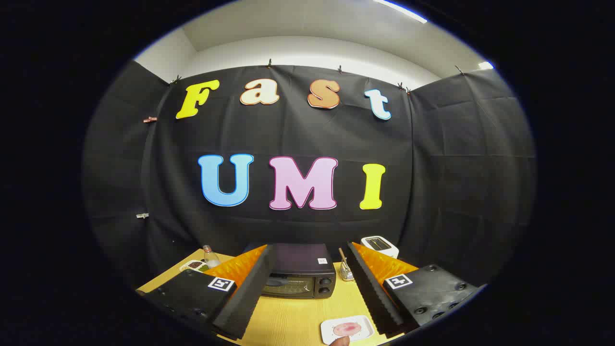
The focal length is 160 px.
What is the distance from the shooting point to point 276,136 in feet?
2.705

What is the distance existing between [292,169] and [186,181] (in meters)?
0.693

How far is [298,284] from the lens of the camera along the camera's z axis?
0.399 metres

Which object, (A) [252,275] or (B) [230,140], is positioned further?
(B) [230,140]

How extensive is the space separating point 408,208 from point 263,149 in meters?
1.055

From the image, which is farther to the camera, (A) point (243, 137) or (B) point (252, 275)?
(A) point (243, 137)

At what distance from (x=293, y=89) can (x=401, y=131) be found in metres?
0.824

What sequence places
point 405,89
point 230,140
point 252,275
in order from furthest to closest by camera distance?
1. point 405,89
2. point 230,140
3. point 252,275

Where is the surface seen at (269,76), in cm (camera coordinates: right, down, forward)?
(-30.3, -81.2, 84.5)

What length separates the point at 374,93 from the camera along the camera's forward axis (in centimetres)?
93.9

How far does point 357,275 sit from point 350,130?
908 millimetres

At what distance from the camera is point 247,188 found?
2.574 feet

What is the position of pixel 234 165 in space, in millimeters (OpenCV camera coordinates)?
(-428, -65, 782)

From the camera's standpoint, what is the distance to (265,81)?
83.9cm

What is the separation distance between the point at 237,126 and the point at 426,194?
1.314 m

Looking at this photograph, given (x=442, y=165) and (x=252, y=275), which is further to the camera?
(x=442, y=165)

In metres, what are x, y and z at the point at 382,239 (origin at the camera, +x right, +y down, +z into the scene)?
(0.387, 0.403, 0.721)

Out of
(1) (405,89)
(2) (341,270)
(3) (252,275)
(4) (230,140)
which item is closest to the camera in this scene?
(3) (252,275)

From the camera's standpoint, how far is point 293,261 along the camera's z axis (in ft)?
1.683

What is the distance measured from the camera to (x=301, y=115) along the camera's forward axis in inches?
33.56

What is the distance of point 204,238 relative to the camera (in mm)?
720

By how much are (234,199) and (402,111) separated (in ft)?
4.481

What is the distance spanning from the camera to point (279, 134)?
32.59 inches
